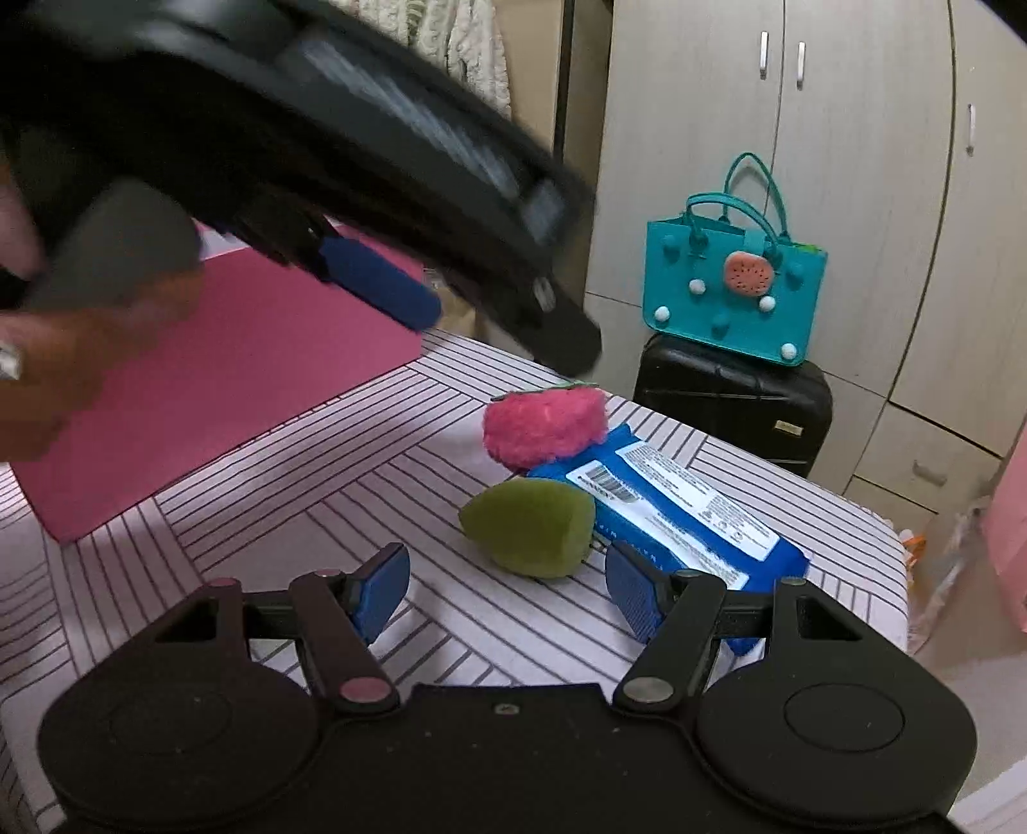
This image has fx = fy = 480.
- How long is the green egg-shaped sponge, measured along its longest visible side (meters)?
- 0.055 metres
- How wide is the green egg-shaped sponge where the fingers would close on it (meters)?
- 0.038 metres
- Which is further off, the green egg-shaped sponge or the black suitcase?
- the black suitcase
